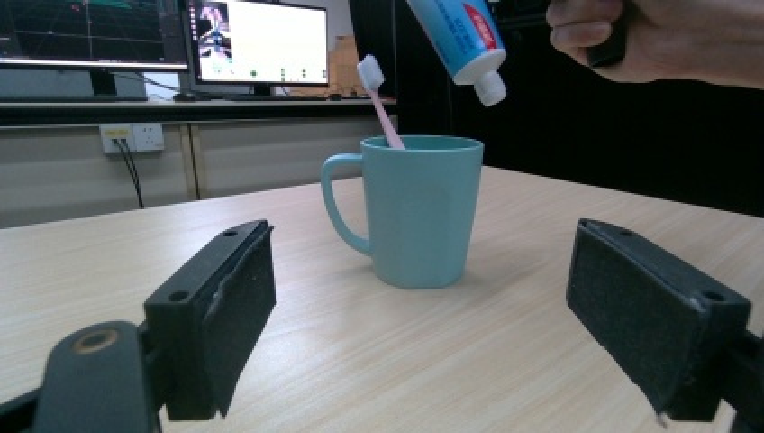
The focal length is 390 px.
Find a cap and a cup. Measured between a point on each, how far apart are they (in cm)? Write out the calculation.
Cap: pixel (489, 85), depth ~ 26.1 cm
Cup: pixel (422, 175), depth ~ 24.8 cm
Difference across the image ~ 7.7 cm
Depth difference = 26.1 - 24.8 = 1.3 cm
Total distance = sqrt(difference across the image**2 + depth difference**2) = sqrt(7.7**2 + 1.3**2) = 7.8 cm
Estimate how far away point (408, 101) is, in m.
1.552
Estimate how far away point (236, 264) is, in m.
0.080
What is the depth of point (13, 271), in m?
0.304
